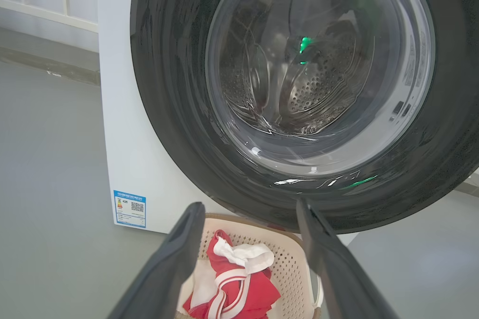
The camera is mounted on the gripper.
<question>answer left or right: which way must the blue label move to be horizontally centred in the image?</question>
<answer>right</answer>
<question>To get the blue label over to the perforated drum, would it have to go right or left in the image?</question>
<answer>right</answer>
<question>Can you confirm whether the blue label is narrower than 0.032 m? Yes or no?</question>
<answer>No.</answer>
